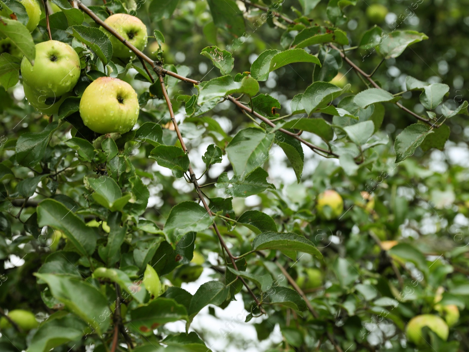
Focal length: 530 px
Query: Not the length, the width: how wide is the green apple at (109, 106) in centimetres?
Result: 7.1 cm
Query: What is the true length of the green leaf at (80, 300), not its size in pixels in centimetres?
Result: 8.4 cm
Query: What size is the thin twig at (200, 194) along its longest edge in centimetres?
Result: 30.5 cm
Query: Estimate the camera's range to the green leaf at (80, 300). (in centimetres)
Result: 50.2 cm
